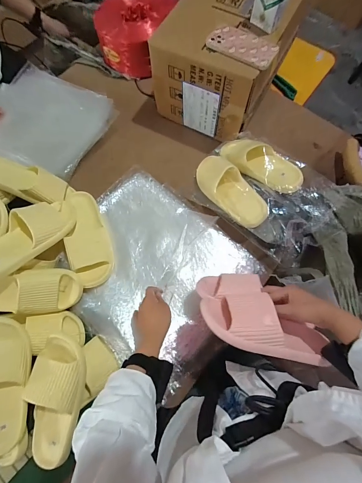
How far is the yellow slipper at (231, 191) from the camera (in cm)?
69.2
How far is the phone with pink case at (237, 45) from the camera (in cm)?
60.3
